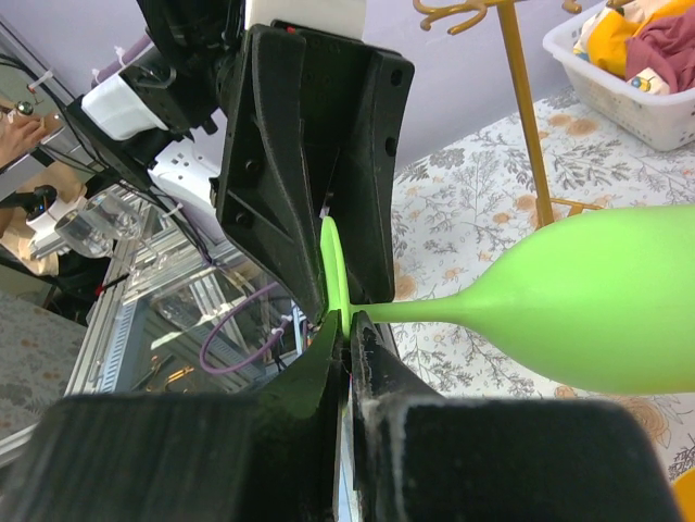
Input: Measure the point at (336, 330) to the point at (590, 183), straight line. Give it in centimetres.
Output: 53.9 centimeters
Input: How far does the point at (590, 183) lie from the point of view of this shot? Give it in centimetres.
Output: 54.2 centimeters
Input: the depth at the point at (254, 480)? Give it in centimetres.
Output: 3.0 centimeters
